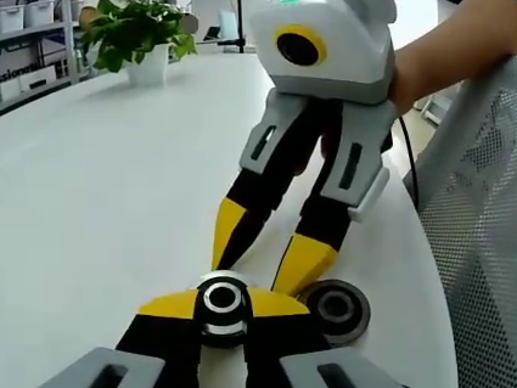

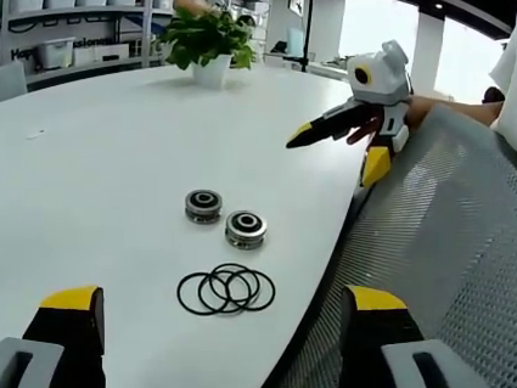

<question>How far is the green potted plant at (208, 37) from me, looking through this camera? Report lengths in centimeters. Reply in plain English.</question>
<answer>About 75.6 cm.</answer>
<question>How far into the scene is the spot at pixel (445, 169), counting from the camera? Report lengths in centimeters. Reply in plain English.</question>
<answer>I'd estimate 22.2 cm.</answer>
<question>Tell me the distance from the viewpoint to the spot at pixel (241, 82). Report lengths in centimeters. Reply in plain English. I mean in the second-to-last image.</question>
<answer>Depth: 69.2 cm.</answer>
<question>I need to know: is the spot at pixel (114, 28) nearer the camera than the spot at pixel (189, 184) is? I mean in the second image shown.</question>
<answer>Nope</answer>
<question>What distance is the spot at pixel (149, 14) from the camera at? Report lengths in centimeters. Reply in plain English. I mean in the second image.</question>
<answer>188.5 cm from the camera.</answer>
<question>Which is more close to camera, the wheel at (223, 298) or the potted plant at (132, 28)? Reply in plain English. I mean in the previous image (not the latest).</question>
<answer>Going with the wheel.</answer>
